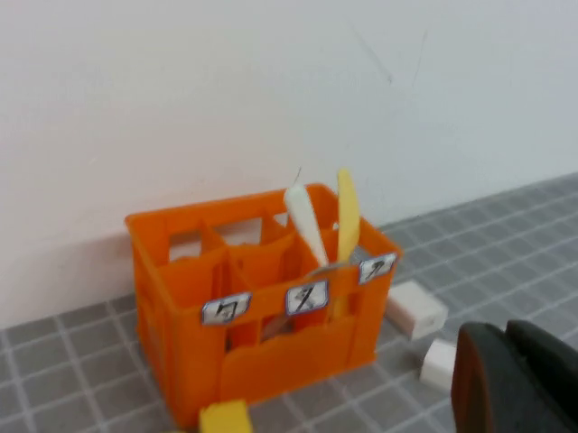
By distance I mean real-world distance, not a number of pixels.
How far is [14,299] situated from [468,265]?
20.44 inches

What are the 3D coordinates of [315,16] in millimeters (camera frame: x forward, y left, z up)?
(527, -29, 199)

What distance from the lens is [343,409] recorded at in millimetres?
480

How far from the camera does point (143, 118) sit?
1.620 ft

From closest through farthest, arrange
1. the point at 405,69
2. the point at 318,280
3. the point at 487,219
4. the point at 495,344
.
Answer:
the point at 495,344 → the point at 318,280 → the point at 405,69 → the point at 487,219

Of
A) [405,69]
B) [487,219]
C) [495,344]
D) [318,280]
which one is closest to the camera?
[495,344]

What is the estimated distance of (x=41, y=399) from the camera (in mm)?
462

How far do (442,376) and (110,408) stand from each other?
293 millimetres

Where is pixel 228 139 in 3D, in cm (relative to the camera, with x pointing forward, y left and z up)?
(55.1, 5.8, 8.5)

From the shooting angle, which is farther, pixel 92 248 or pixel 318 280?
pixel 92 248

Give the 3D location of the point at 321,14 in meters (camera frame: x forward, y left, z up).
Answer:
(0.530, -0.035, 0.202)

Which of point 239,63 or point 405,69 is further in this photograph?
point 405,69

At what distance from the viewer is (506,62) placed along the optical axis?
27.96 inches

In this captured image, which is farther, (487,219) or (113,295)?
(487,219)

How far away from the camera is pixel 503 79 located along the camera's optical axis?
72.4cm

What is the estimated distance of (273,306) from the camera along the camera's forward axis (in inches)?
16.59

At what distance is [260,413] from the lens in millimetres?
467

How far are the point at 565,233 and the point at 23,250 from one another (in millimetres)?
704

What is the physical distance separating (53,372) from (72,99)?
0.782ft

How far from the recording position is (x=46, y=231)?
0.506m

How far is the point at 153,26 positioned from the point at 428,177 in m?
0.437

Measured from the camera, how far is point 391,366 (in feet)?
1.739

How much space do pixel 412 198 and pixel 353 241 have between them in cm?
28.5
